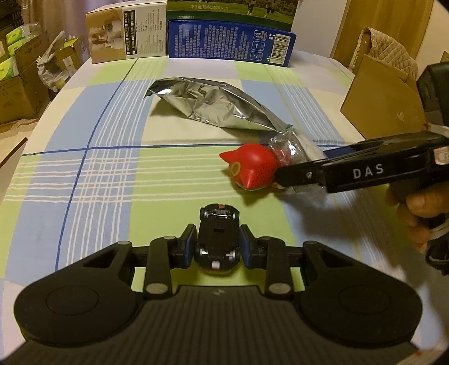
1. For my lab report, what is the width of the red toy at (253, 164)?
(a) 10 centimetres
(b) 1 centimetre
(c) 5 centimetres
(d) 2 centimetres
(c)
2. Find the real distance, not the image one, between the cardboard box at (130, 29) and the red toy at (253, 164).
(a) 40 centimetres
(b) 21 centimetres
(a)
